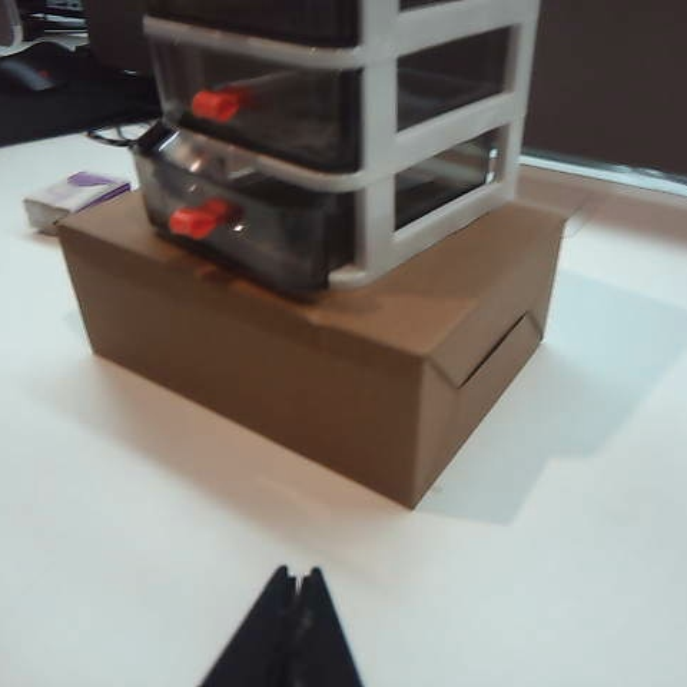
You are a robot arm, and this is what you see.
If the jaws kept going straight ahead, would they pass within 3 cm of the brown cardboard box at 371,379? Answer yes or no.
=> No
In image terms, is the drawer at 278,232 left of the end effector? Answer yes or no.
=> Yes
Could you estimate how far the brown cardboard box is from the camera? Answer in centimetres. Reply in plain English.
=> The distance from the camera to the brown cardboard box comes out to 28.0 cm.
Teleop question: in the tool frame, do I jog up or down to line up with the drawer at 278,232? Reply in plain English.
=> For pointing at the drawer at 278,232, the required vertical shift in the gripper's own frame is down.
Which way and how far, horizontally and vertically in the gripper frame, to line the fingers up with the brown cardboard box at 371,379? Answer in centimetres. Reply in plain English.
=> In the gripper frame, pointing the fingers straight at the brown cardboard box at 371,379 calls for a shift of 1.0 cm right and 7.9 cm down.
